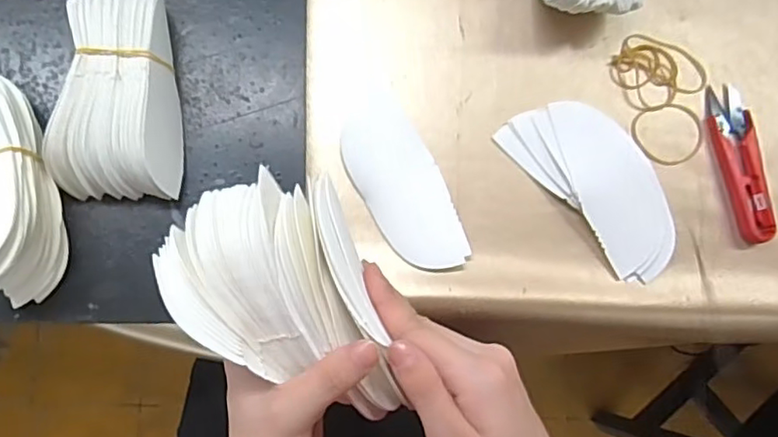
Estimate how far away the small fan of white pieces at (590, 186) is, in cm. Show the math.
Endpoints: (520, 113), (663, 272)
True span ≈ 15.4 cm
Apparent span = sqrt((663 - 520)^2 + (272 - 113)^2) = 214 px
Focal length ≈ 610 px
Depth = focal length * true span / apparent span = 610 * 15.4 / 214 = 43.9 cm
